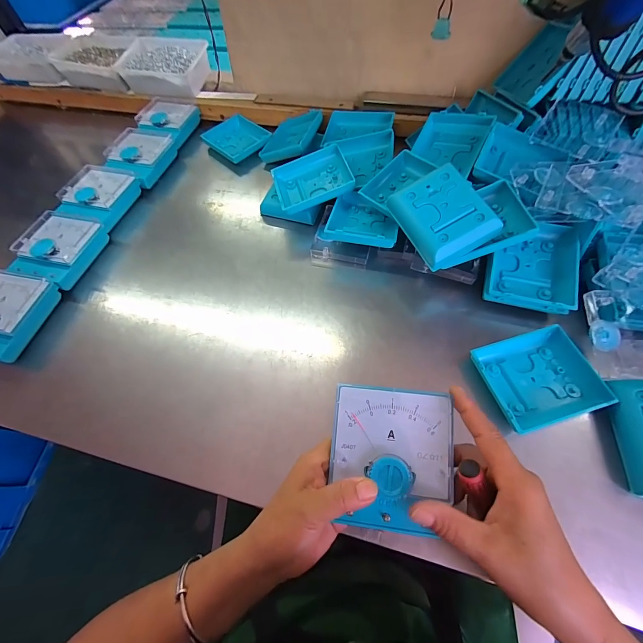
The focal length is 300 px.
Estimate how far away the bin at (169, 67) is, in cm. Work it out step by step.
Endpoints: (117, 66), (210, 72)
True size ≈ 19.9 cm
Apparent size = √((210 − 117)² + (72 − 66)²) = 93 px
Depth = focal length × true size / apparent size = 300 × 19.9 / 93 = 64.2 cm
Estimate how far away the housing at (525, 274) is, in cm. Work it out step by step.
Endpoints: (486, 268), (579, 268)
True size ≈ 11.6 cm
Apparent size = 579 − 486 = 93 px
Depth = focal length × true size / apparent size = 300 × 11.6 / 93 = 37.4 cm
